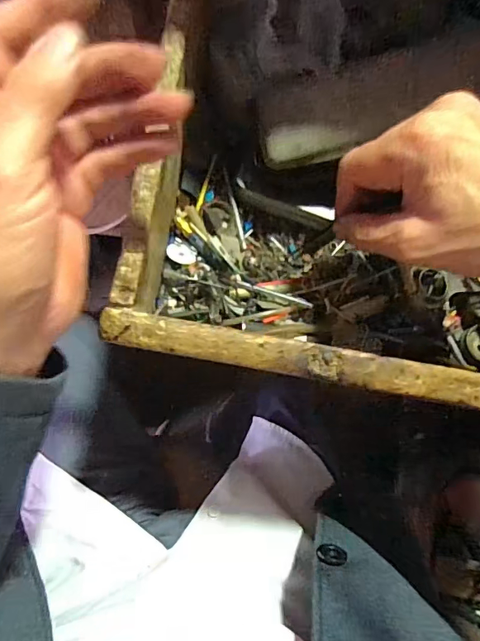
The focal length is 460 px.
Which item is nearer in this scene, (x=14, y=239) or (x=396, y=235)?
(x=14, y=239)

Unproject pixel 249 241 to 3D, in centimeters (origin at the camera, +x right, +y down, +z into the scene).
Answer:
(0.7, -6.3, 38.0)

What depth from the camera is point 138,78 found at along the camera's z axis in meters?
0.208

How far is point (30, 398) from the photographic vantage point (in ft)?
0.705

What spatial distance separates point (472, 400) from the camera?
266mm

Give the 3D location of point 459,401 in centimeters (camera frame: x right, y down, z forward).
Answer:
(12.3, 4.6, 26.6)

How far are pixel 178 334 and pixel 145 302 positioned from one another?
0.202 feet

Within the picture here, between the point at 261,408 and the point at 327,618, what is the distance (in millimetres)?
522

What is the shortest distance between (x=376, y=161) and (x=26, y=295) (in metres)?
0.189

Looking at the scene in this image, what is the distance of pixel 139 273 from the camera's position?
270 mm

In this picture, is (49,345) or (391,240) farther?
(391,240)

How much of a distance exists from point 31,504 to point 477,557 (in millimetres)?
636

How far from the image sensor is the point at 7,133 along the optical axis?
16.4cm

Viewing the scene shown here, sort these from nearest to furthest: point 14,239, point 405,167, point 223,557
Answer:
point 14,239 < point 405,167 < point 223,557

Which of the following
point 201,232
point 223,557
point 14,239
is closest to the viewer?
point 14,239

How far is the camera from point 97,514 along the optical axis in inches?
16.05

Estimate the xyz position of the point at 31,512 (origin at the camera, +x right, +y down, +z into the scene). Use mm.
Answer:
(-199, 183, 420)

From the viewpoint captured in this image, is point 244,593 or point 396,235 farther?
point 244,593

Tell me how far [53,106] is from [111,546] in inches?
13.97

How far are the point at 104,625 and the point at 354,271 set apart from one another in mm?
324

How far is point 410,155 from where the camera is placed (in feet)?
0.788

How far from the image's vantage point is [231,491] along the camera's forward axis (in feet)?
1.406

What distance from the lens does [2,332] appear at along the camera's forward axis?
180 mm
